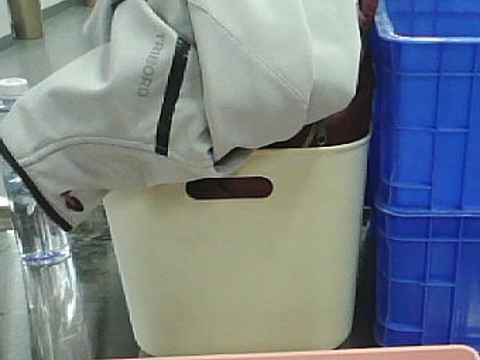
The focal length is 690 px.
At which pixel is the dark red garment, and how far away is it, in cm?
(353, 124), 63.9 cm
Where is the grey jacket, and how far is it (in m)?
(213, 36), 0.484 m
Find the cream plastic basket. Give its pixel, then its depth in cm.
(280, 273), 66.3 cm
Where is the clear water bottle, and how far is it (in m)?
(38, 249), 0.890 m
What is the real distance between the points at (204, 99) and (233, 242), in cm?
18.2
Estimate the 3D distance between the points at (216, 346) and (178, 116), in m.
0.277
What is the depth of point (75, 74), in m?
0.524
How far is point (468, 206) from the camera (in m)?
0.639
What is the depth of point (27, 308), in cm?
82.0
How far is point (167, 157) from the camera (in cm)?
50.7
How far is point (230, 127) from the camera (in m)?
0.505
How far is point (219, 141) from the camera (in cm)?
50.6
